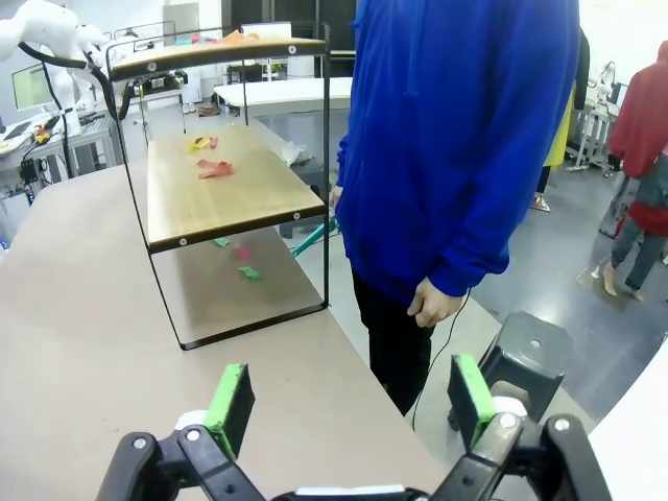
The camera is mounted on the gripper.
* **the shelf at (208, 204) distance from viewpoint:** 0.43m
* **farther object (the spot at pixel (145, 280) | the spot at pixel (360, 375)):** The spot at pixel (145, 280)
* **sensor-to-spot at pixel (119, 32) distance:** 3.94m
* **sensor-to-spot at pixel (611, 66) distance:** 2.99m
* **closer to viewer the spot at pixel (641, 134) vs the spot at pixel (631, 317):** The spot at pixel (641, 134)
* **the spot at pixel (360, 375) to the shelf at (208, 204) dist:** 0.27m
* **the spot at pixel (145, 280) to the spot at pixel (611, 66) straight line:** 4.75m
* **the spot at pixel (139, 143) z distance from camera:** 3.19m
